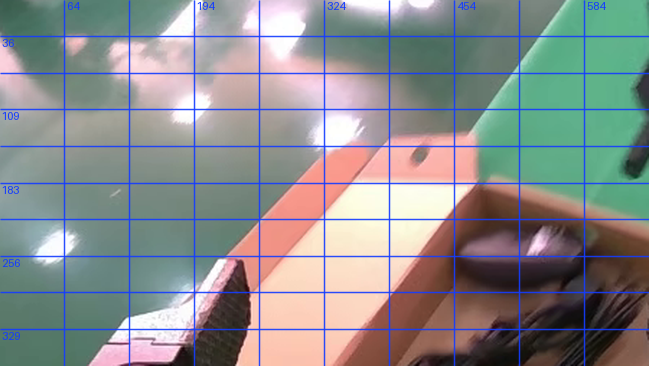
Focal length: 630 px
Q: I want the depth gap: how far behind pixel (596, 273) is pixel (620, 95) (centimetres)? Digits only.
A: 13.7
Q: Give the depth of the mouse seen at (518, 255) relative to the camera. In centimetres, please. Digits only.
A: 47.2
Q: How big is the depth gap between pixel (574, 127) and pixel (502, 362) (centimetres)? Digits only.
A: 15.3
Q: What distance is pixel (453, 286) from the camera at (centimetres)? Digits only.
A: 51.3
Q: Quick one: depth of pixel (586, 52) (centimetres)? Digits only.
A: 65.5
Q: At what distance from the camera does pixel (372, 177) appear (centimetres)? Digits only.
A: 64.1
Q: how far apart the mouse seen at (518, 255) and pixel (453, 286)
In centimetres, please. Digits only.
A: 6.6
